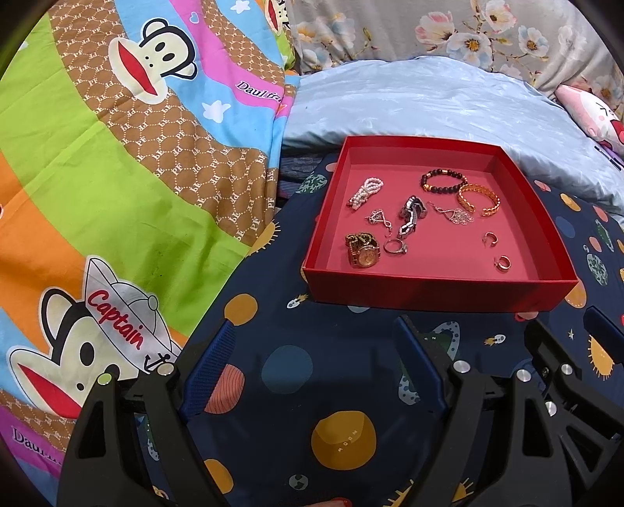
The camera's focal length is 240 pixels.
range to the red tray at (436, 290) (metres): 0.152
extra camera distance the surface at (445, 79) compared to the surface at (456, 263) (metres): 0.386
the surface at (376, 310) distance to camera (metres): 0.189
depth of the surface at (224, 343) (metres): 0.094
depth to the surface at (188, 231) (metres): 0.268
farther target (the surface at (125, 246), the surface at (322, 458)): surface at (125, 246)
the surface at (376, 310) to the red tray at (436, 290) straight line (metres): 0.055
